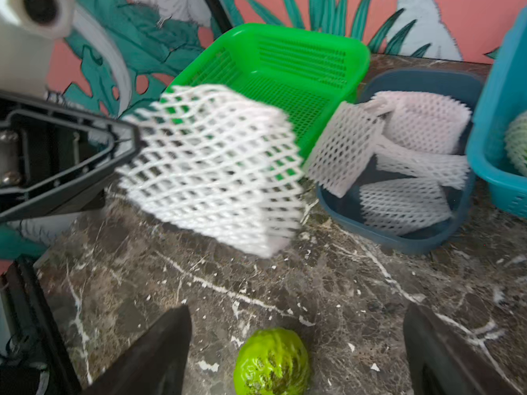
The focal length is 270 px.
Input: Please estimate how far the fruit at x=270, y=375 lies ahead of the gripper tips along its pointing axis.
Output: ~7.6 centimetres
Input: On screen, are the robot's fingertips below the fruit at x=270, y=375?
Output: No
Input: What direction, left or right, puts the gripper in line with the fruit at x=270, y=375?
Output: Left
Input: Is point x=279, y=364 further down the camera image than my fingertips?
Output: Yes
